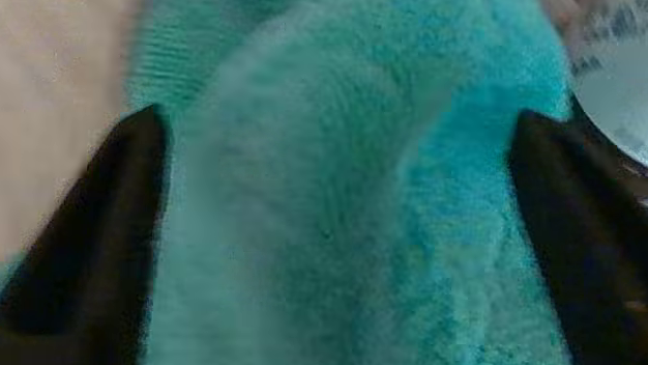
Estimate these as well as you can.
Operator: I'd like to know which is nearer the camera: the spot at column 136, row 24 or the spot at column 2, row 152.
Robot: the spot at column 2, row 152
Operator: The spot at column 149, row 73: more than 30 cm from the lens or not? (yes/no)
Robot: no
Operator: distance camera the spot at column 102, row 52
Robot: 20.8 cm
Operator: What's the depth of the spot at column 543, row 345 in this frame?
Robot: 16.1 cm
